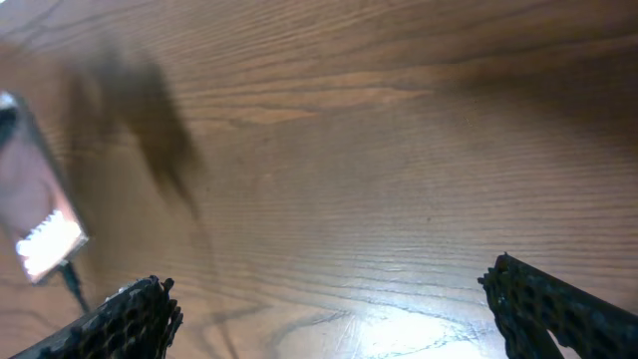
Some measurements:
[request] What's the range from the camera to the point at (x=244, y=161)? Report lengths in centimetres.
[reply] Depth: 34 centimetres.
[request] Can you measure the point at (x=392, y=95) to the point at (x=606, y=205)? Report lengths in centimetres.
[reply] 16 centimetres
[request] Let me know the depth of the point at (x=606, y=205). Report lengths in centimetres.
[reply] The point at (x=606, y=205) sits about 20 centimetres away.
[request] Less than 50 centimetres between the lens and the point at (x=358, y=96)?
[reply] yes
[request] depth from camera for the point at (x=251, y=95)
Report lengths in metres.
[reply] Approximately 0.34 metres.
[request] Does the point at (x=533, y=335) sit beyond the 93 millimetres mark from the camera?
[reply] no
